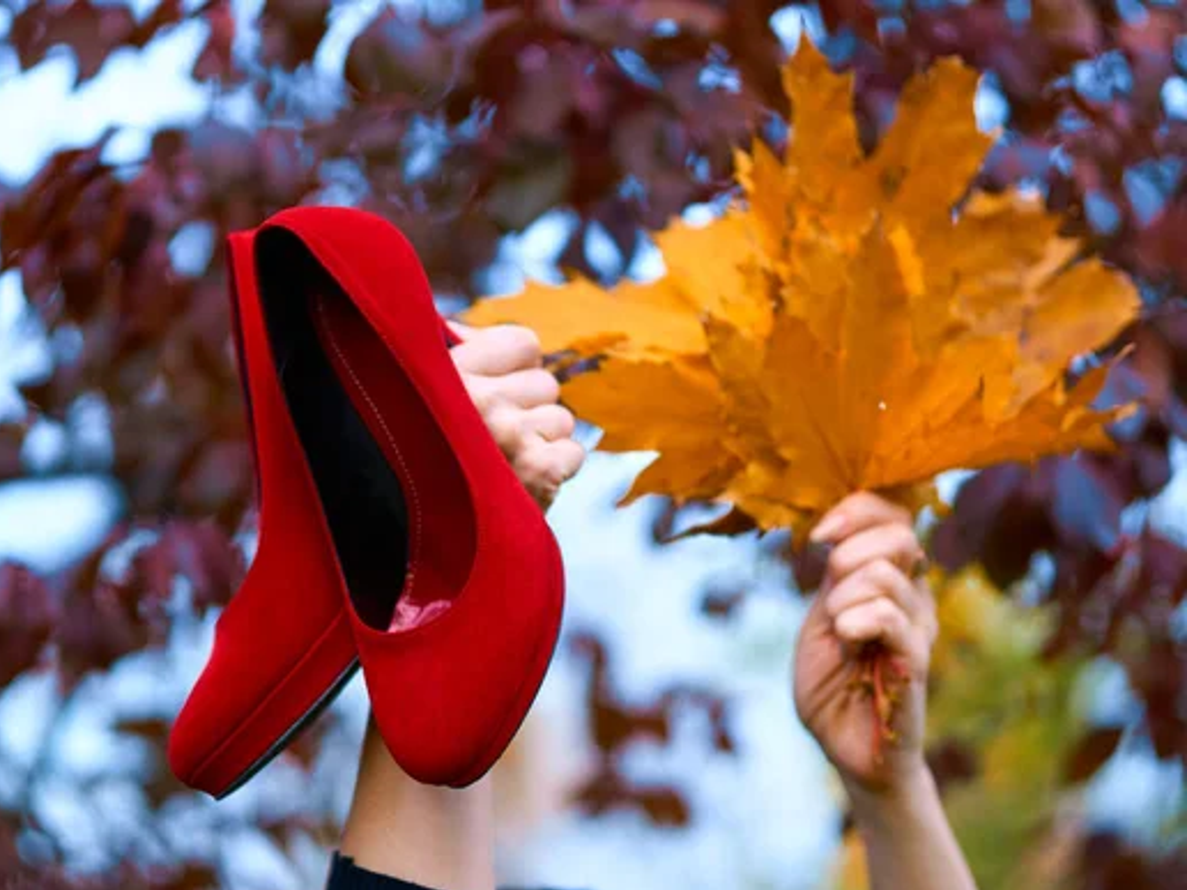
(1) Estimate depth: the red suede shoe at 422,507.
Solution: About 0.849 metres.
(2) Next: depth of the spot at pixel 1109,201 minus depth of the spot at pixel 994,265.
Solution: About 0.251 metres.
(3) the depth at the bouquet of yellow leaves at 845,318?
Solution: About 0.842 metres.
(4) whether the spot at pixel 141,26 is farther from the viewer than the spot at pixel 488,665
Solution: Yes.
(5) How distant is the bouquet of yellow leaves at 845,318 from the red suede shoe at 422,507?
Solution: About 0.170 metres.
